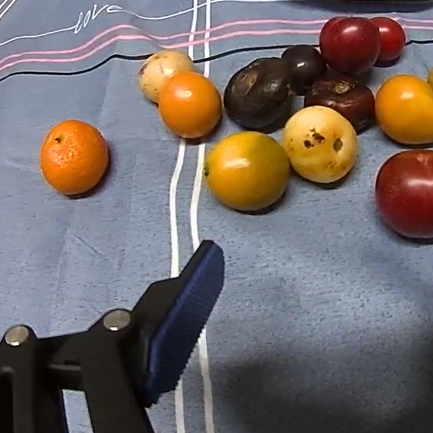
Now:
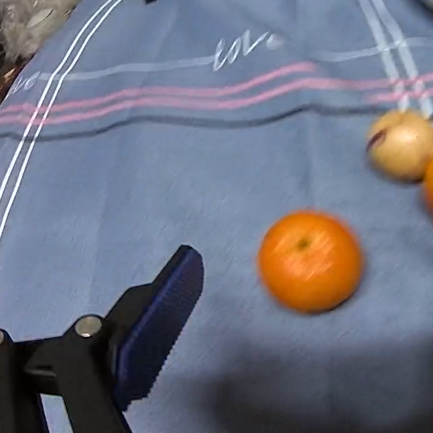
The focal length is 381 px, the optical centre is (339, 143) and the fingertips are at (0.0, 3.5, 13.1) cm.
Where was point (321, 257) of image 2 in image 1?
[69, 148]
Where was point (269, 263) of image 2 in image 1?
[43, 155]
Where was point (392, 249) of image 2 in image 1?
[134, 153]
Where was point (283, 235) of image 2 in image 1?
[53, 134]
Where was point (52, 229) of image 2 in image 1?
out of view
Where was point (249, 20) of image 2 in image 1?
out of view
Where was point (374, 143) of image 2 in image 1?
[140, 75]
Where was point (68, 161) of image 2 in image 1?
out of view
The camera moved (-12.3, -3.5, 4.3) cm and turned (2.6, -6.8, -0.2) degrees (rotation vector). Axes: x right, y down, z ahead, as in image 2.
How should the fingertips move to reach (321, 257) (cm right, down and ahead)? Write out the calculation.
Match in image 1: (69, 148)
Lens distortion: too large to triangulate
Estimated depth ≈ 14.5 cm
Right of the camera ≈ -0.7 cm
Down from the camera ≈ 4.5 cm
Offset = (right, down, depth) - fingertips = (-0.7, 4.5, 14.5) - (0.0, 3.5, 13.1) = (-0.7, 1.0, 1.4) cm
Between the fingers? maybe
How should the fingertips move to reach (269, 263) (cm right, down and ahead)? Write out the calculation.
Match in image 1: (43, 155)
Lens distortion: too large to triangulate
Estimated depth ≈ 14.6 cm
Right of the camera ≈ -2.8 cm
Down from the camera ≈ 4.8 cm
Offset = (right, down, depth) - fingertips = (-2.8, 4.8, 14.6) - (0.0, 3.5, 13.1) = (-2.8, 1.3, 1.5) cm
Between the fingers? maybe
